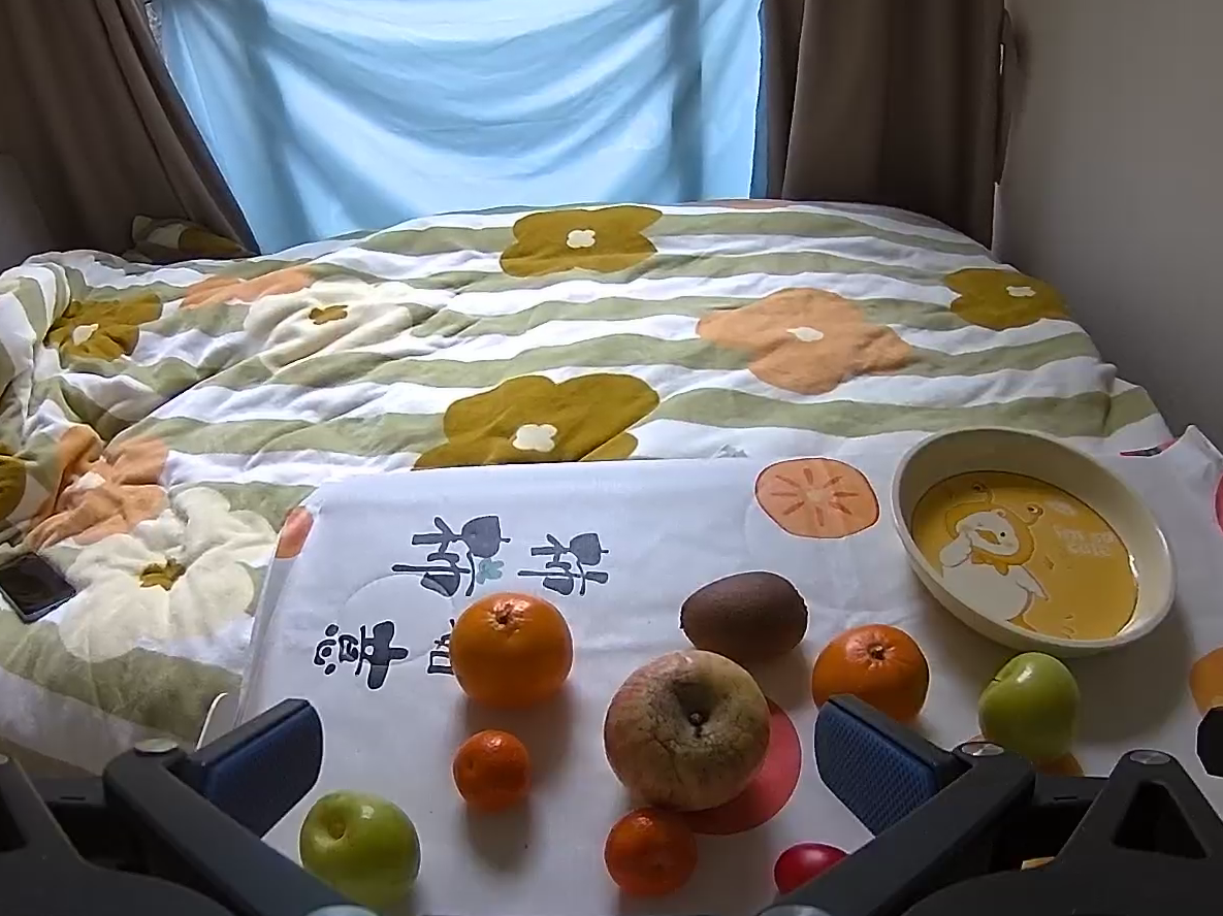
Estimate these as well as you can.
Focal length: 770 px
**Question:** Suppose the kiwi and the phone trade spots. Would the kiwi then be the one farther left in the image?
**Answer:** yes

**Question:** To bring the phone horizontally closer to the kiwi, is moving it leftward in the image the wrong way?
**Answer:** yes

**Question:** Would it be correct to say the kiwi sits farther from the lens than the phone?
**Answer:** no

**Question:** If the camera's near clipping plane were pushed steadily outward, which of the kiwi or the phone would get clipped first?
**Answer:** the kiwi

